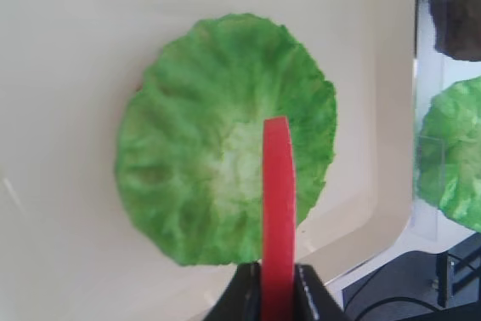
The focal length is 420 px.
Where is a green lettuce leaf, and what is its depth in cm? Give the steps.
Location: (188, 166)
Edges: (136, 227), (312, 58)
Size in the image = sqrt((312 - 136)**2 + (227 - 58)**2) = 244 px
Physical size ~ 11.7 cm
Distance = focal length * physical size / size in the image = 420 * 11.7 / 244 = 20.1 cm
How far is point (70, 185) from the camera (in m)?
0.187
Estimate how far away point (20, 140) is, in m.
0.172
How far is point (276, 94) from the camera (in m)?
0.207
